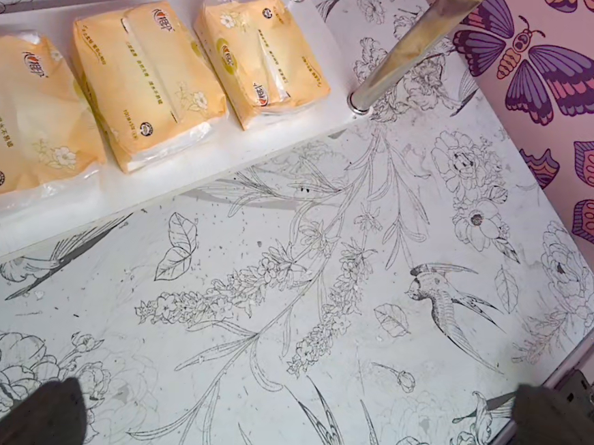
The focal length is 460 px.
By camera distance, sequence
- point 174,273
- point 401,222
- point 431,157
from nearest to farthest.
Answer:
point 174,273
point 401,222
point 431,157

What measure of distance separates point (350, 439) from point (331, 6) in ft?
1.712

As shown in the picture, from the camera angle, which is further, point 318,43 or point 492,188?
point 492,188

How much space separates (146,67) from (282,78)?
133 millimetres

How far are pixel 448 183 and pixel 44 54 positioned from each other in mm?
502

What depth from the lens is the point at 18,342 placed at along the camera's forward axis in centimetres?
38.2

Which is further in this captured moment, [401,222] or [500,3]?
[500,3]

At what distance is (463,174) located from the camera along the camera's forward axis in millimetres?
652

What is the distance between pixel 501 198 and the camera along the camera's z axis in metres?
0.667

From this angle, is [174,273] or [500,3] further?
[500,3]

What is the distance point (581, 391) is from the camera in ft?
1.947

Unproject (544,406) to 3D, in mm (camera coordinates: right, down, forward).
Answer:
(47, 32, 93)

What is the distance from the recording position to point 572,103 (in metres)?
0.678

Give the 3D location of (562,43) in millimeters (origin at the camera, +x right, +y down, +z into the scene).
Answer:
(399, -253, 655)

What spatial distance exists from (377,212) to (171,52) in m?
0.303

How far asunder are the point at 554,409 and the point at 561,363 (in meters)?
0.613

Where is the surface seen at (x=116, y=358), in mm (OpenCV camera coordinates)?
(-151, 103, 407)

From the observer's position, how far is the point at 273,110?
0.433m

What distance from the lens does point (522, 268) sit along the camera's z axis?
0.639m

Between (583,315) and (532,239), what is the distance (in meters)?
0.115

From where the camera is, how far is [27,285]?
0.394m

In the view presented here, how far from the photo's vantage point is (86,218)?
0.367 meters

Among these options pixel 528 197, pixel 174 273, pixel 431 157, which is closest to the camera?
pixel 174 273
